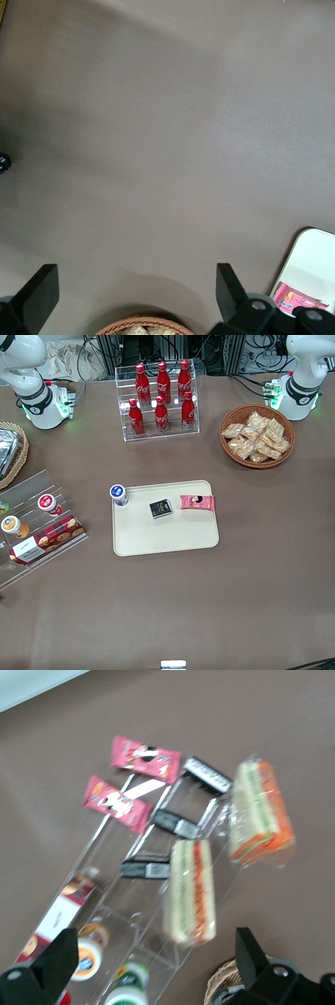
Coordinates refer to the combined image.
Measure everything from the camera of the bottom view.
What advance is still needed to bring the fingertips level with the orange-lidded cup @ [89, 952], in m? 0.211 m ahead.
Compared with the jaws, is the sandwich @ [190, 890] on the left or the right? Right, no doubt.
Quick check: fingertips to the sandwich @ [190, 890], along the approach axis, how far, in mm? Looks like 183 mm.
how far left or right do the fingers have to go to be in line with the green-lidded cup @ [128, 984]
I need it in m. 0.055 m left, approximately.
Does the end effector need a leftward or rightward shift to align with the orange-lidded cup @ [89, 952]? left
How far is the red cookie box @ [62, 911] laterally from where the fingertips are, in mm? About 177 mm left, I think.
